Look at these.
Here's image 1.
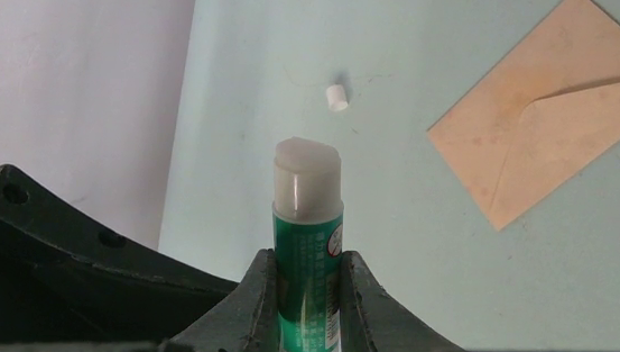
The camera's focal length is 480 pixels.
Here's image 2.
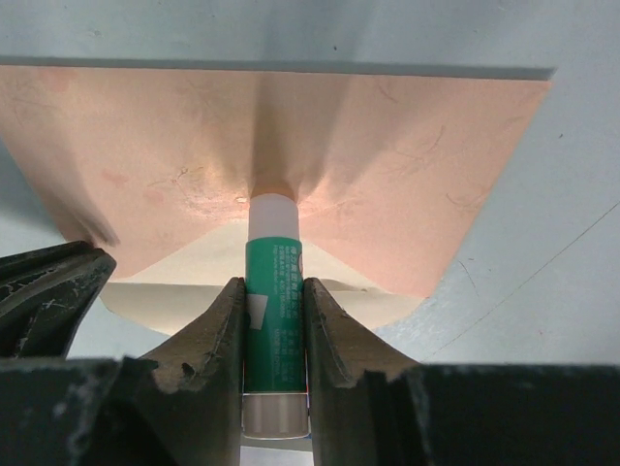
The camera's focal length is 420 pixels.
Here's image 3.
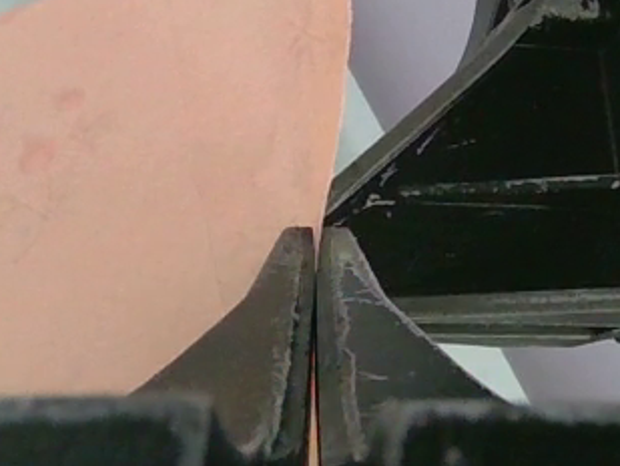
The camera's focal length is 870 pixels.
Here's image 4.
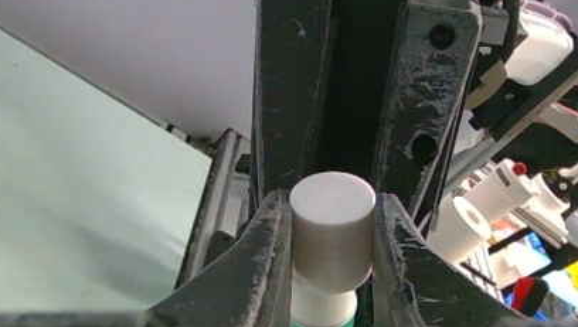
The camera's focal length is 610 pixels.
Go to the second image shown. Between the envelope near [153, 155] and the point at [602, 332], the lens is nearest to the envelope near [153, 155].
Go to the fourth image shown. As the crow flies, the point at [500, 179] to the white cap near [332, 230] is 101.0 cm.
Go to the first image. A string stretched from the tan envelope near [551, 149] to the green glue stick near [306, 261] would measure 30.9 cm.
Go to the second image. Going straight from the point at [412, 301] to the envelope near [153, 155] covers 13.7 cm.
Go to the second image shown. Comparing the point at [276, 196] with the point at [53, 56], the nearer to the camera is the point at [53, 56].
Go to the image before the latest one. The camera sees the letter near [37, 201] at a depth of 17.3 cm.
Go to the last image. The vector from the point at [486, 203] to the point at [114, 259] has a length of 68.5 cm.
